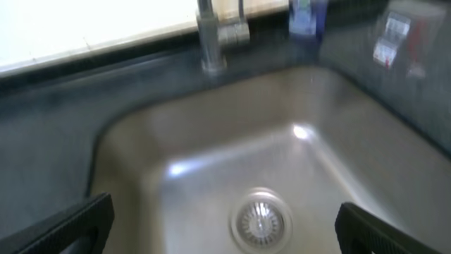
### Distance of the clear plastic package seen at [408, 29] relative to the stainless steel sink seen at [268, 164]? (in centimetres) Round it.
34

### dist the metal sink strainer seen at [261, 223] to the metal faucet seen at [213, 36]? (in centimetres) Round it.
35

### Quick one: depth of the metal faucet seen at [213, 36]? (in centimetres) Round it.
41

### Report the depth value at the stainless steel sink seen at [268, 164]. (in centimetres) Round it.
50

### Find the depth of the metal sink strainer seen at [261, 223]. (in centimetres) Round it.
42

